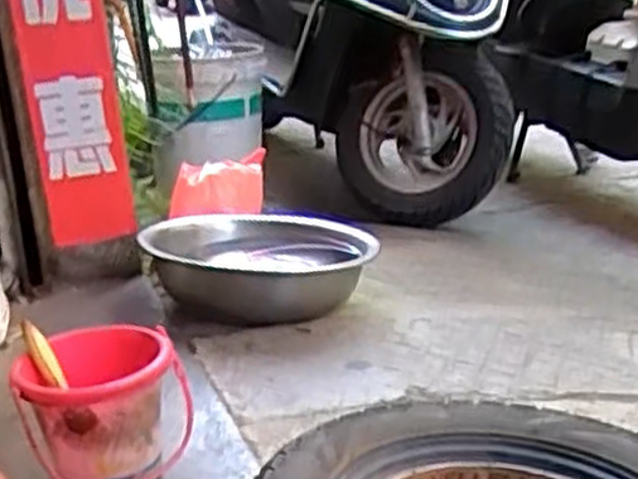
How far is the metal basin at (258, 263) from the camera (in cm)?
139.5
